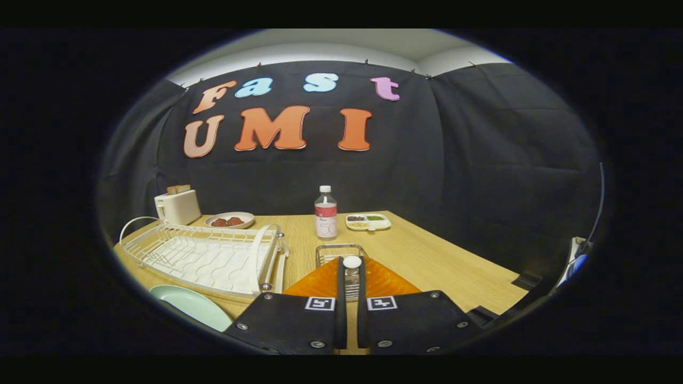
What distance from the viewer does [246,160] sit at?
0.693 meters

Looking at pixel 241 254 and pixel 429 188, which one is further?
pixel 429 188

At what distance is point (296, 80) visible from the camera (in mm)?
664

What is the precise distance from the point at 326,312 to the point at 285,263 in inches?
12.28

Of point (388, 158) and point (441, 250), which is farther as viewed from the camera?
point (388, 158)

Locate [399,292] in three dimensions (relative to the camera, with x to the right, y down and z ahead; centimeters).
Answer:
(3.1, 6.1, 8.4)

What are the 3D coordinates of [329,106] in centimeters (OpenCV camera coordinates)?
(-7.6, -50.3, 72.3)

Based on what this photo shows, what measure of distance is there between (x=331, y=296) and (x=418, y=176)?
869 mm

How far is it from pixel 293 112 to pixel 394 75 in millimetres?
656

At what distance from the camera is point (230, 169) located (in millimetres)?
683

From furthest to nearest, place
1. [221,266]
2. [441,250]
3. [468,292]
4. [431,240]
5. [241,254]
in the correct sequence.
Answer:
[431,240]
[441,250]
[241,254]
[221,266]
[468,292]

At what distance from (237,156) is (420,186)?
0.918 m

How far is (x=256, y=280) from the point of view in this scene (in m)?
0.152

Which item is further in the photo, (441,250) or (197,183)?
(197,183)

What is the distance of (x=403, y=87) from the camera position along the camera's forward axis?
30.31 inches

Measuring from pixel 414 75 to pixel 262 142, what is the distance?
3.346 feet

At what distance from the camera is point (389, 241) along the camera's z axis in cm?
47.8

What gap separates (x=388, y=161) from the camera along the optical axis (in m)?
0.824

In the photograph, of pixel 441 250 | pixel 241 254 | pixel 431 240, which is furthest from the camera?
pixel 431 240

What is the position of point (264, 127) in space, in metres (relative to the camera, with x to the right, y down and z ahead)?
(-0.371, -0.377, 0.683)

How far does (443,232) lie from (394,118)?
0.754 metres

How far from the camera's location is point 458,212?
773 mm

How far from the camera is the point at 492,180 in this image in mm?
590
